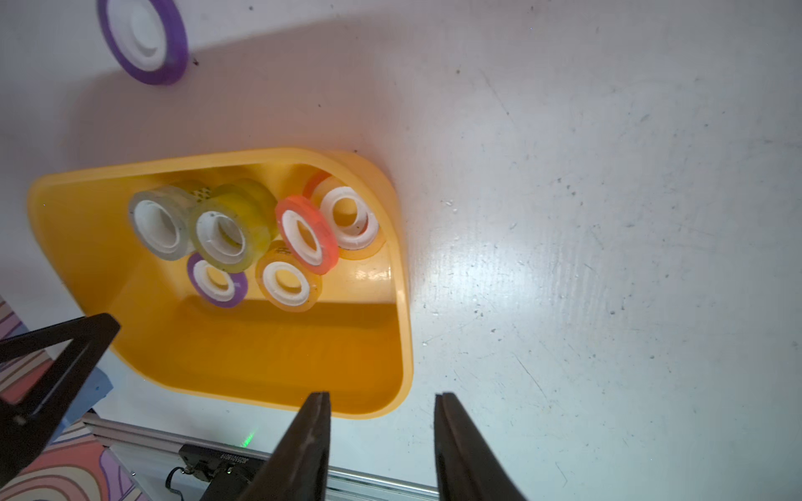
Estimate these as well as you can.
How far left or right of the fingertips is the yellow box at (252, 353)? Report lengths in centimetres. Leave out the unit. Positive means left.

12.4

Along the gripper's axis, how far is the purple tape roll at (229, 296) ahead of the jaws? Report lengths in centimetres. Leave out the unit.

14.1

Do we move right or left to line up with the purple tape roll at (229, 296)?

left

